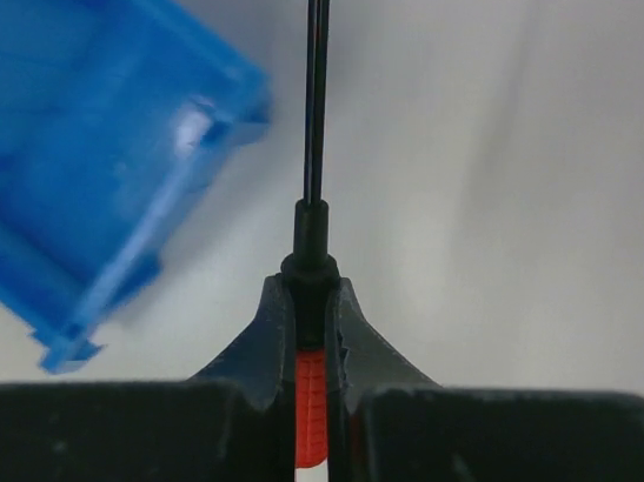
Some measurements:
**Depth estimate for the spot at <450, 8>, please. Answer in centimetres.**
32.1 centimetres

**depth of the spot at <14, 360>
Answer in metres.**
0.411 metres

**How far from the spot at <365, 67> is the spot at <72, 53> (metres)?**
0.196 metres

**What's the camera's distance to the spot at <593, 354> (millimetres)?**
364 millimetres

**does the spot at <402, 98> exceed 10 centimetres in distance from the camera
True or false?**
true

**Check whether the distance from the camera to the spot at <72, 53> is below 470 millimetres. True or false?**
true

